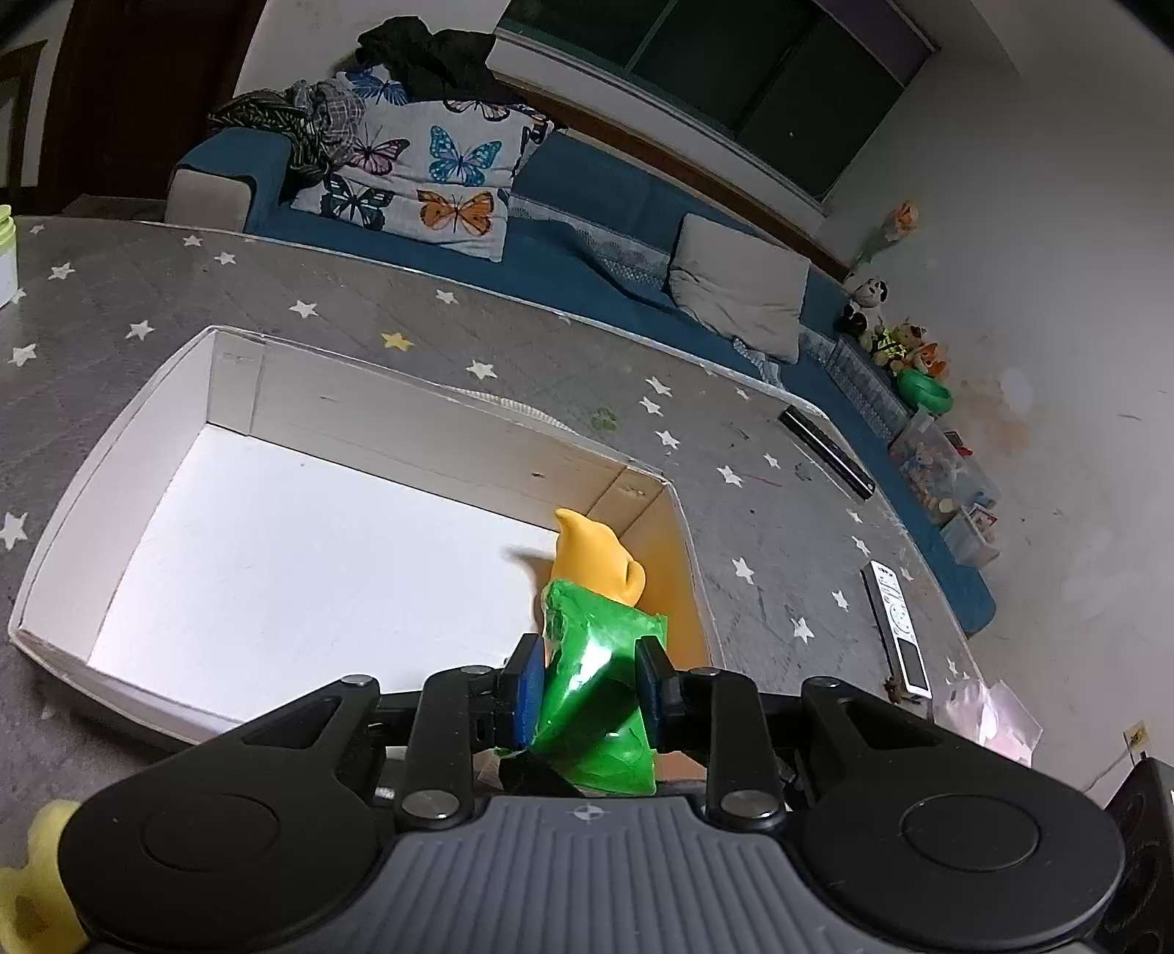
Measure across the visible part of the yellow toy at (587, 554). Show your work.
True size ≈ 5.1 cm
Endpoints: (556, 543), (645, 574)
Size in pixels = √((645 - 556)² + (574 - 543)²) = 94 px
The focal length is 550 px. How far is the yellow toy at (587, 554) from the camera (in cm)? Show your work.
Distance = focal length × true size / size in pixels = 550 × 5.1 / 94 = 29.8 cm
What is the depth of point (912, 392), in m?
1.914
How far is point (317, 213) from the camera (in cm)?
110.9
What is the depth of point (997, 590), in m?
1.665
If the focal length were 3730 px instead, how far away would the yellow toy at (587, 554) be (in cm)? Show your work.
Distance = focal length × true size / size in pixels = 3730 × 5.1 / 94 = 202.4 cm
